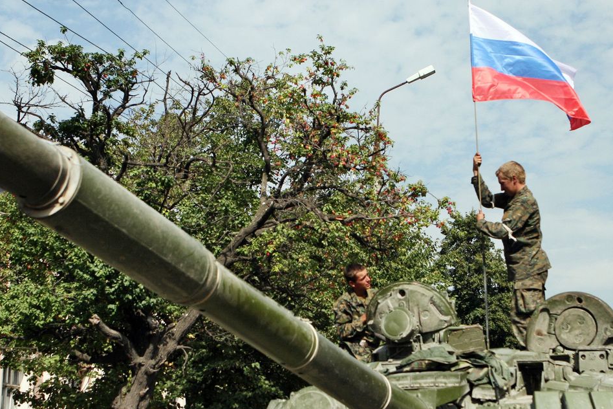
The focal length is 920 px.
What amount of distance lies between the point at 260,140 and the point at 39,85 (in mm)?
4901

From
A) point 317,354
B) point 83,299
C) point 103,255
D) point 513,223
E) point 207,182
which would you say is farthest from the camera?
point 207,182

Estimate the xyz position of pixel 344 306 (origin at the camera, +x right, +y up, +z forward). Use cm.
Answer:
(46, -124, 1117)

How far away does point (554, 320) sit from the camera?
10937mm

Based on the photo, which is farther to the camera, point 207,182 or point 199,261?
point 207,182

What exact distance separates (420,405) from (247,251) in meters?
13.0

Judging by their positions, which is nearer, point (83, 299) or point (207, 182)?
point (83, 299)

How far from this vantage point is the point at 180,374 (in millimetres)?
22505

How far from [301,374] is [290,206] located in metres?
14.6

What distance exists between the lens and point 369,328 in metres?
10.1

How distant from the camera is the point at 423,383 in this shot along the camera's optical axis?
877 centimetres

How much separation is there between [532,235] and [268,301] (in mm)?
6356

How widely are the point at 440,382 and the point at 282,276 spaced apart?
1356cm

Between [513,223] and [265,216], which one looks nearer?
[513,223]

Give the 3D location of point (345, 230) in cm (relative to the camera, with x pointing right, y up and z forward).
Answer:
(87, -57, 2042)

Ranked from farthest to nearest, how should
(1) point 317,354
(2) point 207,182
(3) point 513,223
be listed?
1. (2) point 207,182
2. (3) point 513,223
3. (1) point 317,354

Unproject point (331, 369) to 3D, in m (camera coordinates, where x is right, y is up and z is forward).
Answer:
(0.17, -1.16, 6.44)

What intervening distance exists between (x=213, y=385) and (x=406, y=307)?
14.4 m

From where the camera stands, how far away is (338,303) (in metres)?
11.2

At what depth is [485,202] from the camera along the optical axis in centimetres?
1189

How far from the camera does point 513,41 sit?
13901 millimetres

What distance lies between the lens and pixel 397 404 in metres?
7.31

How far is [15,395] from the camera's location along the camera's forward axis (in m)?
20.5
